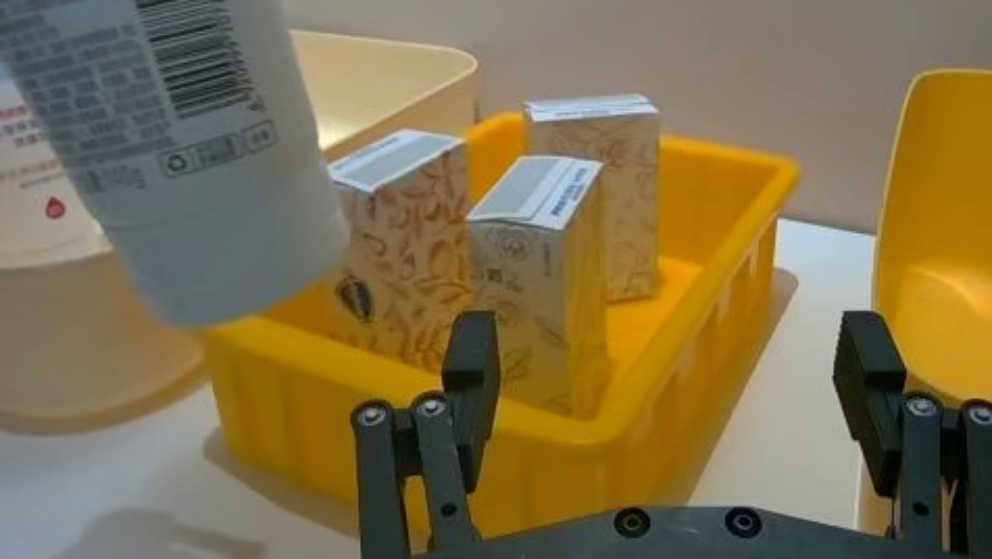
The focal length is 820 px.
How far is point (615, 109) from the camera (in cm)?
38.6
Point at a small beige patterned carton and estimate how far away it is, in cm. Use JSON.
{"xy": [613, 128], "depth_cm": 38.4}
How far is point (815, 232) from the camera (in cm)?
50.9
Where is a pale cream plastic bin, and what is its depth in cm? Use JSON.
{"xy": [59, 351], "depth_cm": 30.9}
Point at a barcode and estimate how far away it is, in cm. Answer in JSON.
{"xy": [184, 17], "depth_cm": 15.6}
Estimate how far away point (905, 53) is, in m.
0.466
